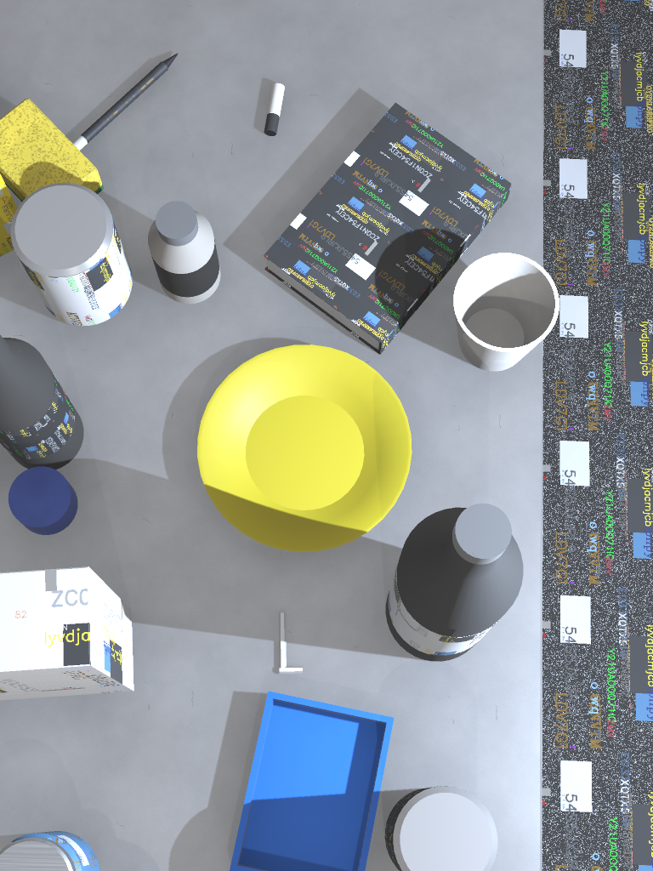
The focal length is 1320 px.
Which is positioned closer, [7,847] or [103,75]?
[7,847]

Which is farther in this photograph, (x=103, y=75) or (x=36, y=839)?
(x=103, y=75)

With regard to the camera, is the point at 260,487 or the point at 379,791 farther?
the point at 260,487

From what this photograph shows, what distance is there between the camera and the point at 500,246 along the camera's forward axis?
3.510ft

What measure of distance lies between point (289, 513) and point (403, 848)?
10.88 inches

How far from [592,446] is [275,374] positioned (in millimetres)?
744

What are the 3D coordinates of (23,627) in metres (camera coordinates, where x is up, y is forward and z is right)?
(-0.115, 0.798, -0.183)

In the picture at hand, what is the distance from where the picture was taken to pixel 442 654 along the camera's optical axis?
934 millimetres

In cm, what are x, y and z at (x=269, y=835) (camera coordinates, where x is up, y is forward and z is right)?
(-28.5, 94.5, -4.1)

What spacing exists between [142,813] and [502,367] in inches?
16.83

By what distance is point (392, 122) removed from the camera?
3.504ft

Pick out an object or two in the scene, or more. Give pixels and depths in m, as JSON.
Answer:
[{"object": "can", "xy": [441, 832], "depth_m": 0.832}]

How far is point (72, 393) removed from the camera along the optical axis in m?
1.035

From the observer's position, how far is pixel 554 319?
0.968 metres

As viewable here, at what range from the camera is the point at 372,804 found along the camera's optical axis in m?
0.932

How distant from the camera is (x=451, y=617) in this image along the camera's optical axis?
2.599 feet

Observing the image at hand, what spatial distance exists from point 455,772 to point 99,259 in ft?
1.479

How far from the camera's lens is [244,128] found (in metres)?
1.097
